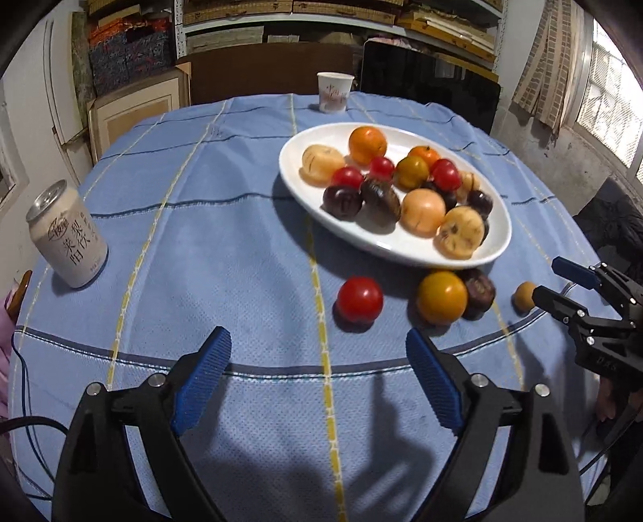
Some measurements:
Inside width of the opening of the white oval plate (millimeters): 228
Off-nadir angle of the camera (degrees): 39
